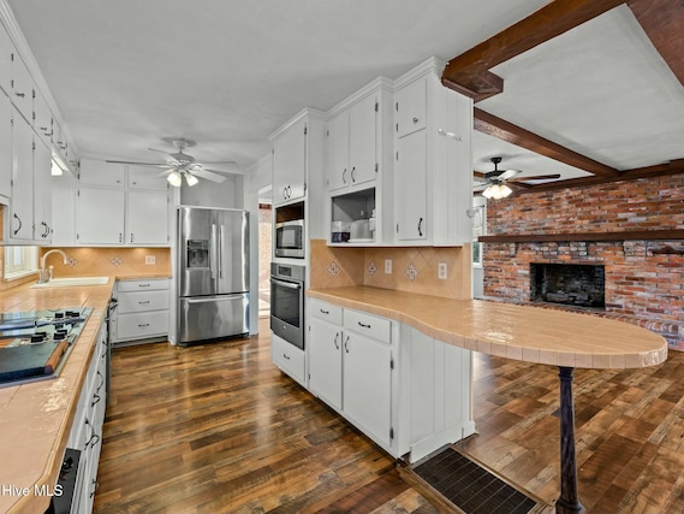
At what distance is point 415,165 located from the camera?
2258 mm

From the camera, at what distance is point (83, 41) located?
1.91m

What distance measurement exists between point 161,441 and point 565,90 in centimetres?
373

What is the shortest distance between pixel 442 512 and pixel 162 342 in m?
4.05

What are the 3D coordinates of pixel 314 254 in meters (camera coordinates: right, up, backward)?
(-0.24, 0.02, -2.92)

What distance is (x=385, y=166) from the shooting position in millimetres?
2416

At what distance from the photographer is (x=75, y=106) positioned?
8.95 ft

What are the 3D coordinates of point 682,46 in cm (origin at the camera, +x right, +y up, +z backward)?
(180, 111, -184)

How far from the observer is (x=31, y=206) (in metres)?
2.04

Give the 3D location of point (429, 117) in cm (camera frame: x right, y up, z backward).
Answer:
(55, 87, -216)

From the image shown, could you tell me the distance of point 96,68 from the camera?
218cm

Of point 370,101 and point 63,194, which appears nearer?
point 370,101

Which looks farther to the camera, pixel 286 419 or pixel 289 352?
pixel 289 352

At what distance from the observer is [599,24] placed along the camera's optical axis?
1.83 m

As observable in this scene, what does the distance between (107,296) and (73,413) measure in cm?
205

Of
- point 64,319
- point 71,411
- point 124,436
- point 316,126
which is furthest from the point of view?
point 316,126

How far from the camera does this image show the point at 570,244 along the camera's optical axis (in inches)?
217

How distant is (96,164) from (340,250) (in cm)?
337

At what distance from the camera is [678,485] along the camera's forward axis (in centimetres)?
189

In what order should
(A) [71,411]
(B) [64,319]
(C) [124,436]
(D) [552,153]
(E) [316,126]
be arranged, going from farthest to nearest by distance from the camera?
1. (D) [552,153]
2. (E) [316,126]
3. (C) [124,436]
4. (B) [64,319]
5. (A) [71,411]

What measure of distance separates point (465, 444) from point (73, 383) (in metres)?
2.19

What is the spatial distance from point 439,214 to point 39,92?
2.75 m

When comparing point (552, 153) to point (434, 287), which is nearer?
point (434, 287)
